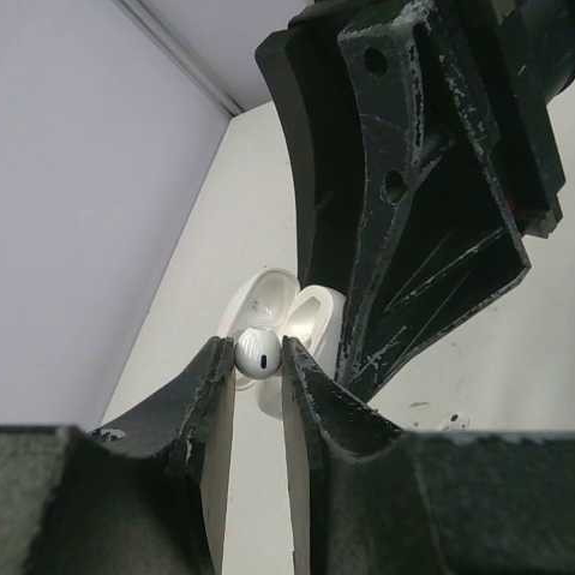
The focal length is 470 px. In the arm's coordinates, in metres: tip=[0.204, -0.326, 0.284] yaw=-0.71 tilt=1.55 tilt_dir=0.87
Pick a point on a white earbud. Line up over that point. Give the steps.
White earbud: at (258, 346)
Where the gripper would land: (257, 348)
Offset right in the picture ≈ 0.003 m
Offset up in the picture ≈ -0.002 m
Picture right, in the arm's axes = (cos(yaw), sin(yaw)) = (cos(-0.71), sin(-0.71)) = (0.758, -0.652)
Picture up, in the arm's axes = (-sin(yaw), cos(yaw)) = (0.652, 0.758)
Move = offset right × picture right + offset up × picture up = 0.003 × (0.758, -0.652) + (-0.002) × (0.652, 0.758) = (0.001, -0.003) m
New position = tip + move = (0.204, -0.326) + (0.001, -0.003) = (0.205, -0.329) m
Distance to move = √(0.001² + (-0.003)²) = 0.003 m
Lined up before moving (within 0.02 m)? 0.003 < 0.02, so yes
